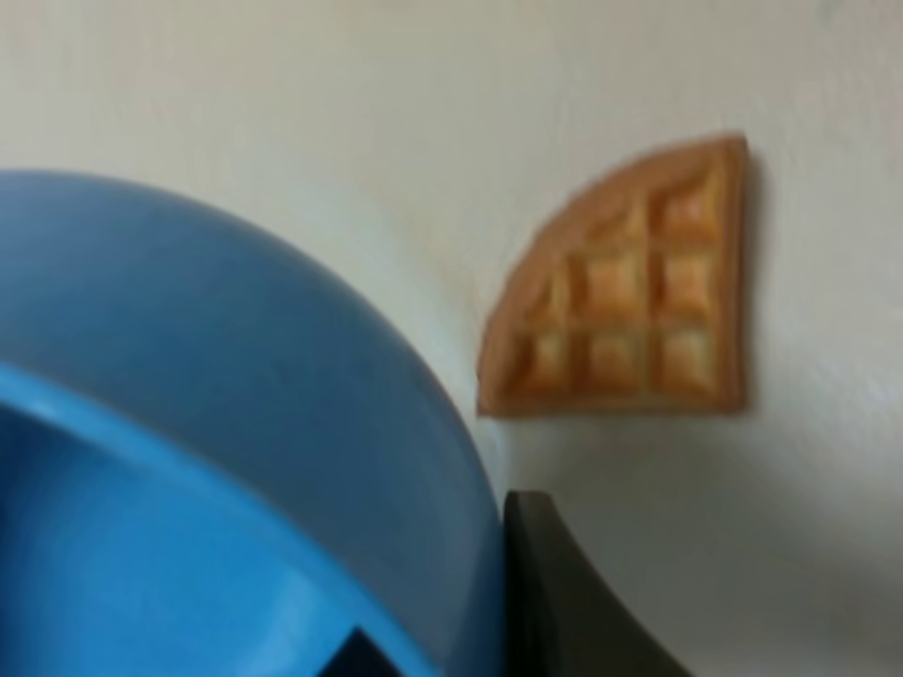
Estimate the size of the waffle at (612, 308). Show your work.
True size ≈ 7.1 cm
Edge pixels: (612, 175), (612, 411)
Apparent size = 411 - 175 = 236 px
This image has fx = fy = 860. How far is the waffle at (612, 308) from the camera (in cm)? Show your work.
Depth = focal length * true size / apparent size = 860 * 7.1 / 236 = 25.9 cm
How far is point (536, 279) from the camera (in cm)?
25.9
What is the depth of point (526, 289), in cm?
26.1
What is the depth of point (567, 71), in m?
0.272
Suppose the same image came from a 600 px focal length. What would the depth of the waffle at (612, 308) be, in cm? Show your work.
Depth = focal length * true size / apparent size = 600 * 7.1 / 236 = 18.1 cm
